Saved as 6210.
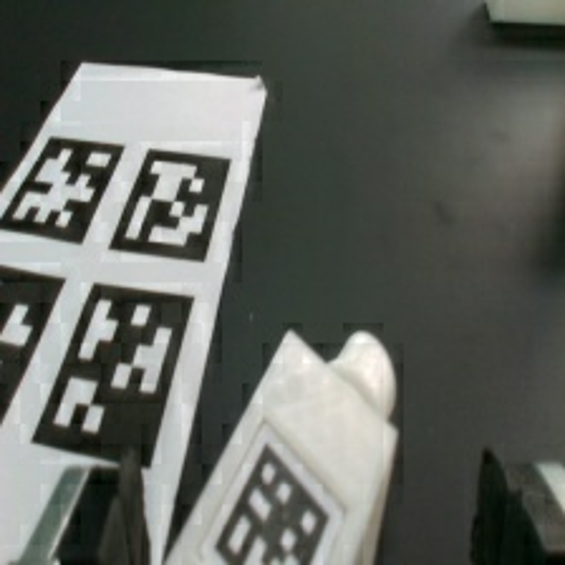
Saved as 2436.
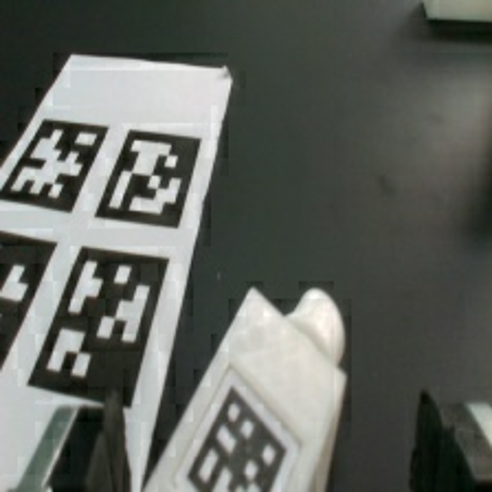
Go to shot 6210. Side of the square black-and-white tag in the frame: left.
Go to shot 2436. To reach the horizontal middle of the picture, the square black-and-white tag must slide right.
